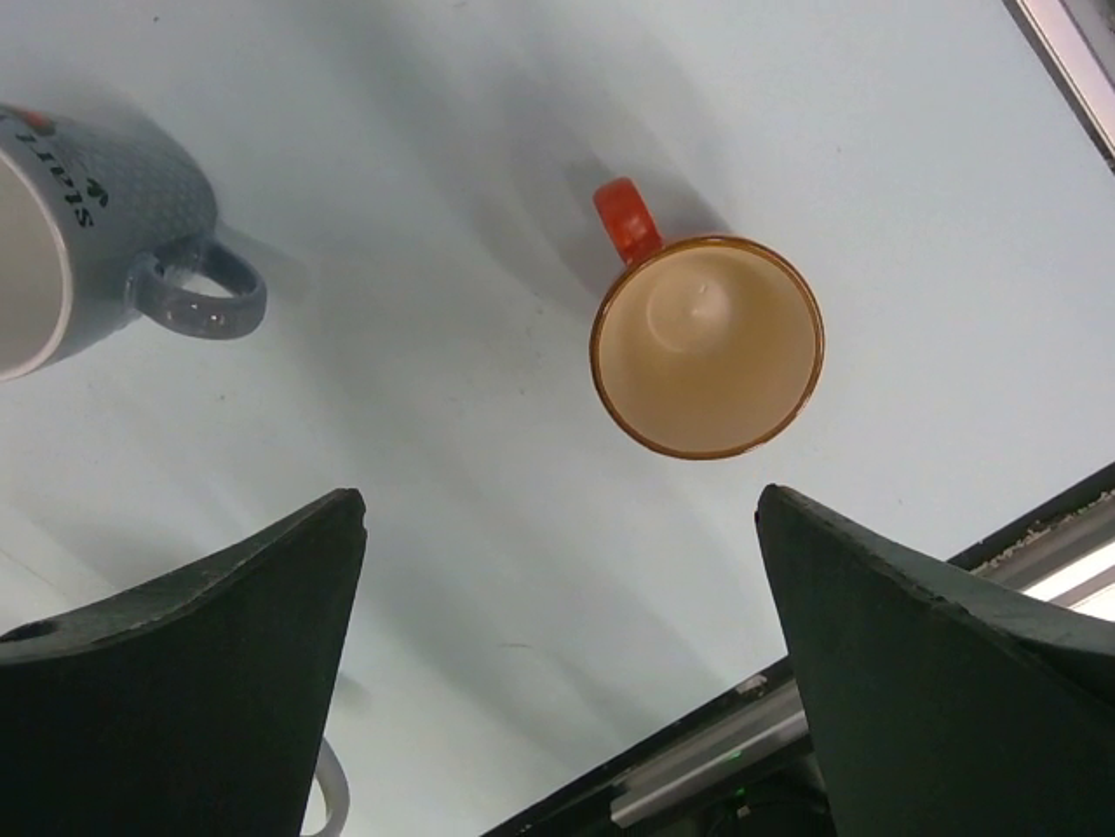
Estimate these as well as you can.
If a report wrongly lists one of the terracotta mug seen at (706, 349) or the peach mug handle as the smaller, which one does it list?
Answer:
The terracotta mug.
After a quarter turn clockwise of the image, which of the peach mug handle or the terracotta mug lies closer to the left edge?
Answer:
The terracotta mug.
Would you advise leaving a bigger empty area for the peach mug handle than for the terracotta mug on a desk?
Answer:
No.
